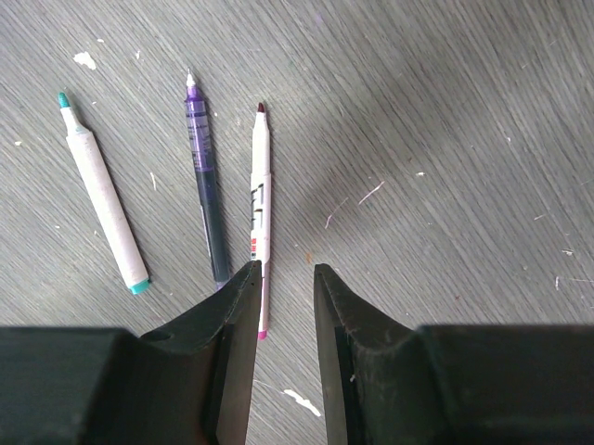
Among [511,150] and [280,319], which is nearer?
[511,150]

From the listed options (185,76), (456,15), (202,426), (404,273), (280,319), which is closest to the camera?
(202,426)

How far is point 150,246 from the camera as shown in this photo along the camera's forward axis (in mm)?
209

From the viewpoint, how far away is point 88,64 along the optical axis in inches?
6.87

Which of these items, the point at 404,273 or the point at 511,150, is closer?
the point at 511,150

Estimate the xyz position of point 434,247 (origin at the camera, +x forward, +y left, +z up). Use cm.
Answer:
(19.0, -7.4, -1.1)

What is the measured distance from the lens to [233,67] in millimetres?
168

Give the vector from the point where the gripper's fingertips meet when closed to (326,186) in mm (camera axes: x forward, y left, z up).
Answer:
(35, -19, 38)

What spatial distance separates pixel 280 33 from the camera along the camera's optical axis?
0.525ft

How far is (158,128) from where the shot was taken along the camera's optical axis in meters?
0.18

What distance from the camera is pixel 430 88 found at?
162 mm

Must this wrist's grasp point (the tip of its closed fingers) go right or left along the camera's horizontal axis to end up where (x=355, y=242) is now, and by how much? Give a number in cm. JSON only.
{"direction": "right", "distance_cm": 3.6}

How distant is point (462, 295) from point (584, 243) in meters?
0.06

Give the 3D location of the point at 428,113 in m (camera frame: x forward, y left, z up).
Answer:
(0.166, -0.062, 0.052)

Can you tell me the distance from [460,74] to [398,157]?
43 millimetres

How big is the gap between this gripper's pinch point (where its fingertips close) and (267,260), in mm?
48

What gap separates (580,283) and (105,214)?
0.25 m

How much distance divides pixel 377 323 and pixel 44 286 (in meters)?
0.23

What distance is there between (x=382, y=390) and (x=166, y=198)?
6.76 inches

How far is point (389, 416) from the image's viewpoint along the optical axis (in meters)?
0.05

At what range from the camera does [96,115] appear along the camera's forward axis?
0.18 m

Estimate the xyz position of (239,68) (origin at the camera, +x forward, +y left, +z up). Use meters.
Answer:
(0.167, 0.024, 0.073)

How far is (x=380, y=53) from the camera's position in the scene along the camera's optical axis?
0.16 meters

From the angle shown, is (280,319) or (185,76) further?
(280,319)

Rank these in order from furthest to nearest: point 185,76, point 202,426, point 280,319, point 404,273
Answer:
point 280,319, point 404,273, point 185,76, point 202,426

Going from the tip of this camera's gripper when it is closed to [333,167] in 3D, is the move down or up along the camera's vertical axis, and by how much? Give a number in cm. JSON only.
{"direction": "up", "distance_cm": 4.7}

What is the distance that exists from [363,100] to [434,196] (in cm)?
5.9
